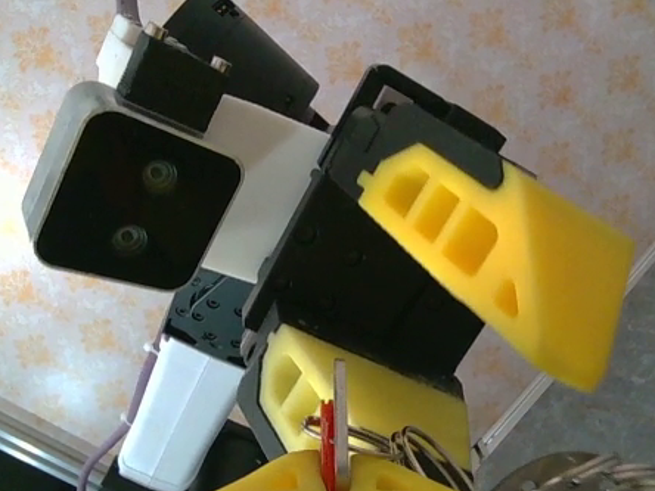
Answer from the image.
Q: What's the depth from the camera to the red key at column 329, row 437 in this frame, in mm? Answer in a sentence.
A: From the viewpoint of this photo, the red key at column 329, row 437 is 87 millimetres away.
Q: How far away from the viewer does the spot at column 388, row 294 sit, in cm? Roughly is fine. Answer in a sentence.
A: The camera sees the spot at column 388, row 294 at a depth of 17 centimetres.
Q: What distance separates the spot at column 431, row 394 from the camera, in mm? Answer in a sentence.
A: The depth of the spot at column 431, row 394 is 156 millimetres.
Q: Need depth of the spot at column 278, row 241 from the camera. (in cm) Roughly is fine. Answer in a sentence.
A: Seen from the camera, the spot at column 278, row 241 lies at a depth of 17 centimetres.
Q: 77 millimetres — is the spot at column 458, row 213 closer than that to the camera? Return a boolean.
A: false
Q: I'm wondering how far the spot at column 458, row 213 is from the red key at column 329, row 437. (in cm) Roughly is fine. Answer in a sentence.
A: The straight-line distance between the red key at column 329, row 437 and the spot at column 458, row 213 is 5 centimetres.
